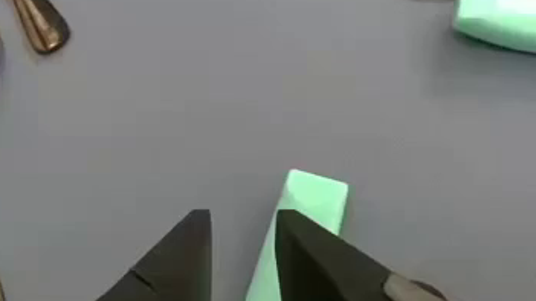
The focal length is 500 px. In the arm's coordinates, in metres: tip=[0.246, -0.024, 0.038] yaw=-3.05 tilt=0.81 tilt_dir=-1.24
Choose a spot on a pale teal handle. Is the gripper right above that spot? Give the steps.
Pale teal handle: pixel (530, 19)
Where the gripper would land: (280, 277)
Offset right in the image ≈ 0.083 m
Offset up in the image ≈ 0.075 m
Image right, in the arm's axes = (cos(yaw), sin(yaw)) = (cos(-3.05), sin(-3.05)) = (-0.996, -0.091)
Image up, in the arm's axes = (-sin(yaw), cos(yaw)) = (0.091, -0.996)
Move = offset right · image right + offset up · image up = 0.083 · (-0.996, -0.091) + 0.075 · (0.091, -0.996) = (-0.076, -0.082) m
Goal = tip + move = (0.246, -0.024) + (-0.076, -0.082) = (0.170, -0.106) m
Length of the move = √((-0.076)² + (-0.082)²) = 0.112 m
Lined up (within 0.02 m)? 0.112 ≥ 0.02, so no
